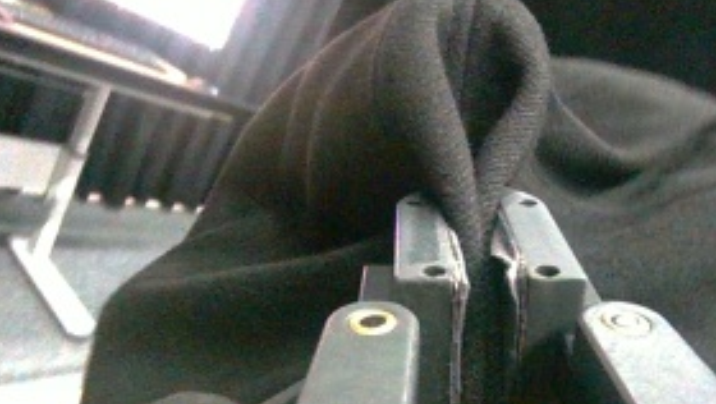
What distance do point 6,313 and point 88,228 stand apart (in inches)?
25.54

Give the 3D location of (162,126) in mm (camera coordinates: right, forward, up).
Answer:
(-792, 2374, 307)

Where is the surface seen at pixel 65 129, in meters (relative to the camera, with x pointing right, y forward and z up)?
(-0.956, 1.935, 0.238)

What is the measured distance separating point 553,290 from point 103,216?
2475 millimetres

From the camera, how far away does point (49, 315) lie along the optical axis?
162.2cm

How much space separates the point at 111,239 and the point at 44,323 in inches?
24.67

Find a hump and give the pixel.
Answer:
[461, 77]

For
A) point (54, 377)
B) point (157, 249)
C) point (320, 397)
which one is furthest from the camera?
point (157, 249)

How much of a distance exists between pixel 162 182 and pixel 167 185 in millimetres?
27

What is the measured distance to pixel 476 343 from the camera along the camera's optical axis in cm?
8.9

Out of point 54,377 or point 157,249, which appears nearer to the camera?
point 54,377

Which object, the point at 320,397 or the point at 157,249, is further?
the point at 157,249

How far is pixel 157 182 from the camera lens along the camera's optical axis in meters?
2.487

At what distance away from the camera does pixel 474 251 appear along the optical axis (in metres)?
0.093

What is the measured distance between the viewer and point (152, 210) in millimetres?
2571

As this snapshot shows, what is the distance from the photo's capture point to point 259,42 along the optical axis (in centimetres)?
220.9

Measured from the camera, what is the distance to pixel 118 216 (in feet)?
7.821

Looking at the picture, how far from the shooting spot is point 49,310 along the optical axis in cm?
164.3
